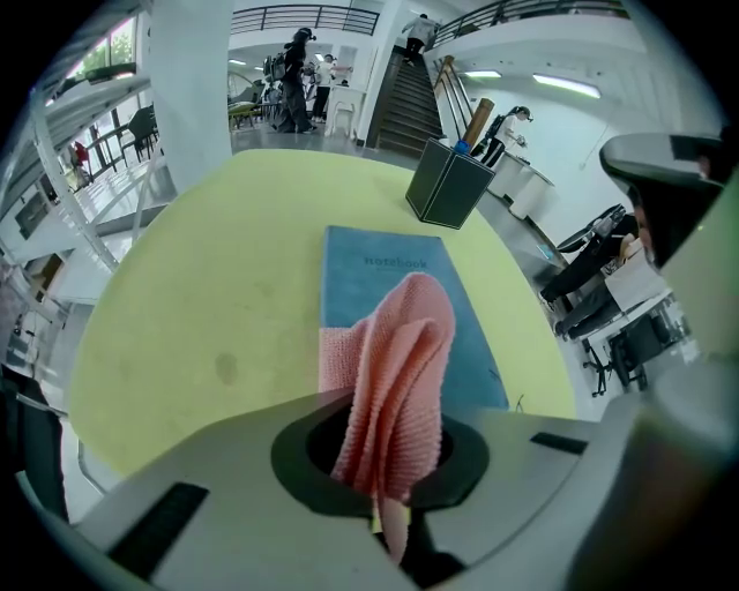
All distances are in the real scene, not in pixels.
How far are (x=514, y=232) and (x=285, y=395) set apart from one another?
2434mm

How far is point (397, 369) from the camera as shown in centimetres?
9.0

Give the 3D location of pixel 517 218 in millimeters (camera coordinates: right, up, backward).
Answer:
(2182, 1203, -2024)

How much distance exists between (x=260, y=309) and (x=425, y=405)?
0.443ft

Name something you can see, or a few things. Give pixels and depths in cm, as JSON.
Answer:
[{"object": "notebook", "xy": [386, 272], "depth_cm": 16.6}, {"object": "cloth", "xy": [400, 380], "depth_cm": 8.9}]

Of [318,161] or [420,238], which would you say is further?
[318,161]

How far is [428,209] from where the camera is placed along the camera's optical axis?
243 mm

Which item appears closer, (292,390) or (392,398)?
(392,398)

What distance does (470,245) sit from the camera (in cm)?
26.4

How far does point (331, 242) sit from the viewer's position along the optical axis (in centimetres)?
17.1

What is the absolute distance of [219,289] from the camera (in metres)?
0.127

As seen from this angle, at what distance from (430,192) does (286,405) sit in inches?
11.55

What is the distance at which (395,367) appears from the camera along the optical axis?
0.091m

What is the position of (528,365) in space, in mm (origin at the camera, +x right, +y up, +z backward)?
(187, -79, -159)

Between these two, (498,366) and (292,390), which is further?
(498,366)

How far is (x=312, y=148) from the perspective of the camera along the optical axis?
155.2 cm

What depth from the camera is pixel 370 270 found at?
16.3 centimetres

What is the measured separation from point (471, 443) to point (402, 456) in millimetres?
33
